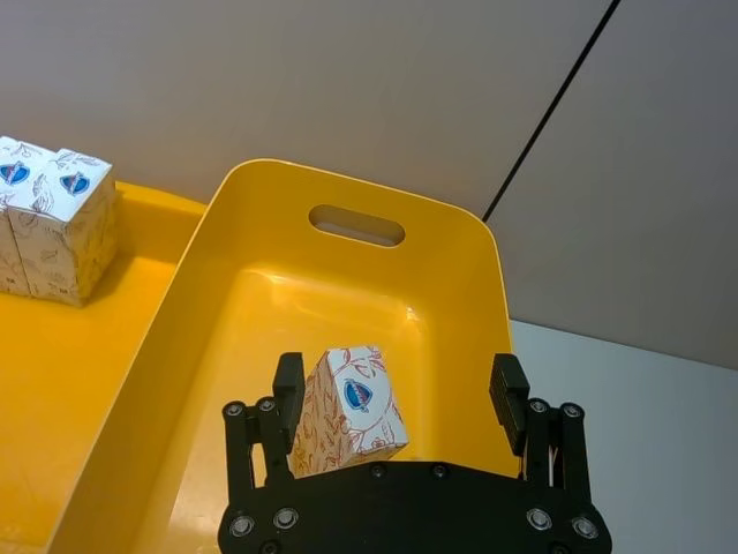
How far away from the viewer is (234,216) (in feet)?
1.12

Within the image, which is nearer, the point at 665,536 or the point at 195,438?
the point at 195,438

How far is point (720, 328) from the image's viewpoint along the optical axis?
0.43 m

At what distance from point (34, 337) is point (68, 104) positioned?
168mm

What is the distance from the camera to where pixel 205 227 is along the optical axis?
28.8 cm

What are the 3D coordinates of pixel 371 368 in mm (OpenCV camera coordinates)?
(0, 53, 261)

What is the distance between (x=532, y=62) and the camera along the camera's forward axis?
267 millimetres

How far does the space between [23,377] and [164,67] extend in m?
0.23

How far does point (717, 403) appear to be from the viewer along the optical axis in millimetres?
446

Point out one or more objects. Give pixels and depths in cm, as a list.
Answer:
- reddish-print carton (346, 411): 23.9 cm

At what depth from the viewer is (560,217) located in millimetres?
353

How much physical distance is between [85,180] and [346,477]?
10.83 inches

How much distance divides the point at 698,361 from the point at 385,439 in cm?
41.4

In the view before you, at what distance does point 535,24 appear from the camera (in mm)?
251

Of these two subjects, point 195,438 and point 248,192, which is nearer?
point 195,438

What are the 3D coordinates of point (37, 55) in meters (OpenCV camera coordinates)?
(-0.216, -0.143, 0.291)

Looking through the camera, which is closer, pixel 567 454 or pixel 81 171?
pixel 567 454

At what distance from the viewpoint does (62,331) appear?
330 mm
